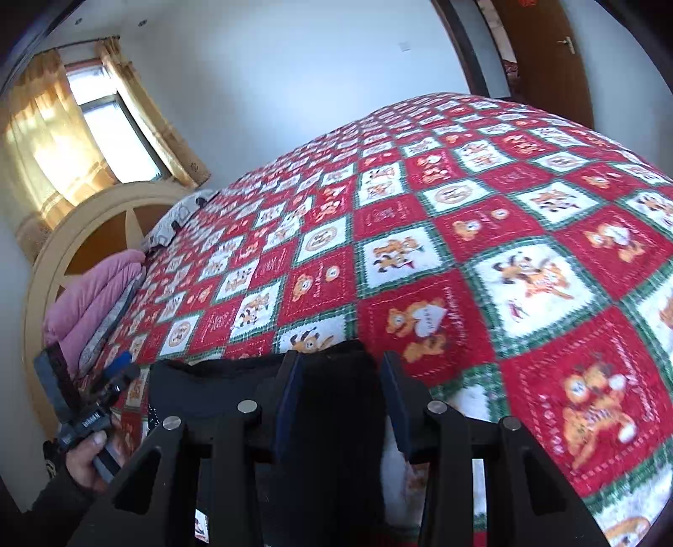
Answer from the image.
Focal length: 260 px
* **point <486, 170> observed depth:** 0.304 meters
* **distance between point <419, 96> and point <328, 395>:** 1.499 meters
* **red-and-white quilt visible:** true
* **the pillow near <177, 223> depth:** 1.103 meters
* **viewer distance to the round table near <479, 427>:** not in this picture
